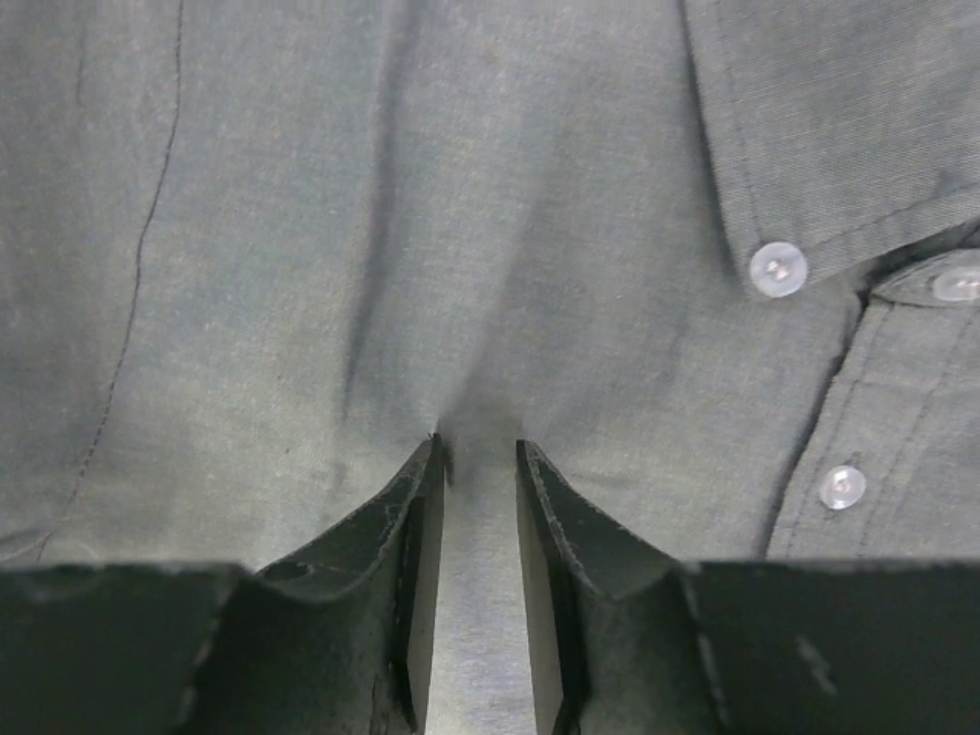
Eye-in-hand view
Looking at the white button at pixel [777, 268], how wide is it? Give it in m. 0.012 meters
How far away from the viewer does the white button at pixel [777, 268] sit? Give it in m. 0.134 meters
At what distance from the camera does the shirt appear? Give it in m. 0.141 meters
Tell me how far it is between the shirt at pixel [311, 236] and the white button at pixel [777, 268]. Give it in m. 0.107 meters
